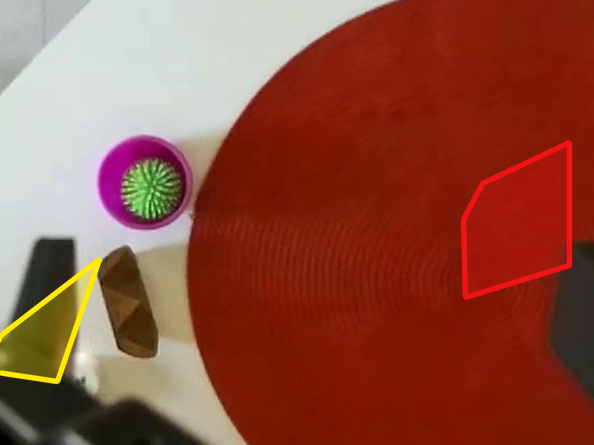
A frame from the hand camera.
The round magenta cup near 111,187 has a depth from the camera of 0.54 m.
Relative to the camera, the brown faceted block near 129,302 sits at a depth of 0.57 m.
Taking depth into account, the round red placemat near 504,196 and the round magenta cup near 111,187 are 0.24 m apart.
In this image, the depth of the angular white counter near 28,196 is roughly 0.57 m.
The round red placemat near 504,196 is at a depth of 0.58 m.
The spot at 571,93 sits 0.57 m from the camera.
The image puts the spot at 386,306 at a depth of 0.59 m.
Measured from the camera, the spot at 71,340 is 0.14 m away.
